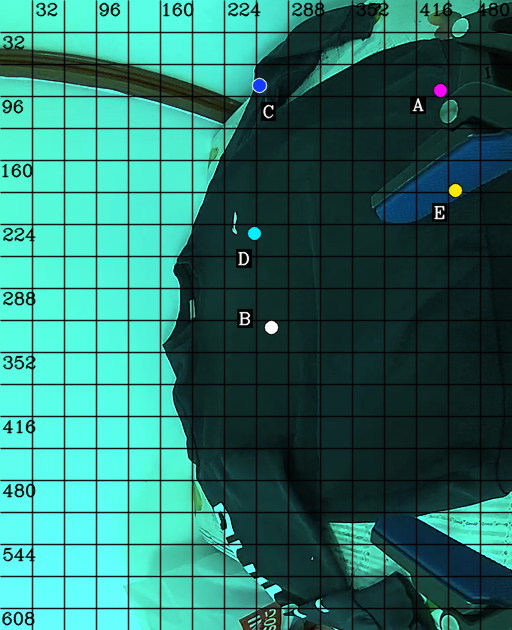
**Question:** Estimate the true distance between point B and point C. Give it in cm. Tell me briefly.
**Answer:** That's roughly 51.2 cm.

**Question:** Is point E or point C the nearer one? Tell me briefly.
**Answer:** Point E is the nearer one.

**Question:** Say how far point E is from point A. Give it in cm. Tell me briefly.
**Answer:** Straight line: 31.5 cm.

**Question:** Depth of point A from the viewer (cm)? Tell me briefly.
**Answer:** It's roughly 27.8 cm from the lens.

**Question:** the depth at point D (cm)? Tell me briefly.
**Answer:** It's about 51.9 cm away.

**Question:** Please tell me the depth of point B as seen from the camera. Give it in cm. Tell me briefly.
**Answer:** Somewhere near 43.9 cm.

